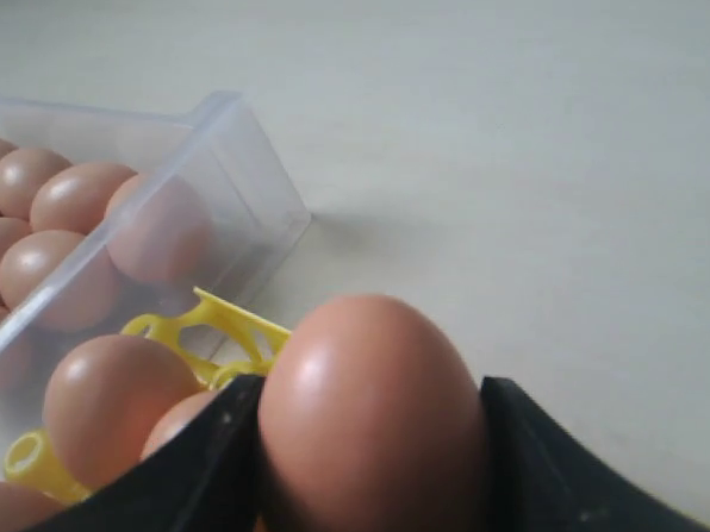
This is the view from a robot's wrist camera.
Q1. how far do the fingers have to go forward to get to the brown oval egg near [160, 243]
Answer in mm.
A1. 112 mm

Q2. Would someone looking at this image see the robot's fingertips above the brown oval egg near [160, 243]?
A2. no

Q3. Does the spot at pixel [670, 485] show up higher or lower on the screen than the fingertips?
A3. lower

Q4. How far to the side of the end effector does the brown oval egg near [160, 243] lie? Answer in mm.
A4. left 82 mm

